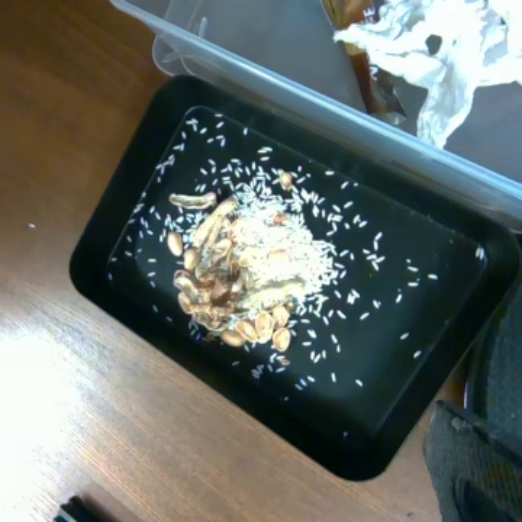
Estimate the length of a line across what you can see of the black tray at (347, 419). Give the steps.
Physical span ≈ 28.1 cm
Edges: (109, 186), (451, 367)
Span in the image = √((451 - 109)² + (367 - 186)²) = 387 px
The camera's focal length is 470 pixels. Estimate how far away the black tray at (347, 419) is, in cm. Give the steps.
Depth = focal length × physical span / span in the image = 470 × 28.1 / 387 = 34.1 cm
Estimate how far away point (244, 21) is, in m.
0.377
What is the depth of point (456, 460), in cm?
8.4
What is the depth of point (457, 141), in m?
0.320
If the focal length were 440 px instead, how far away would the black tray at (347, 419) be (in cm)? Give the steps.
Depth = focal length × physical span / span in the image = 440 × 28.1 / 387 = 31.9 cm
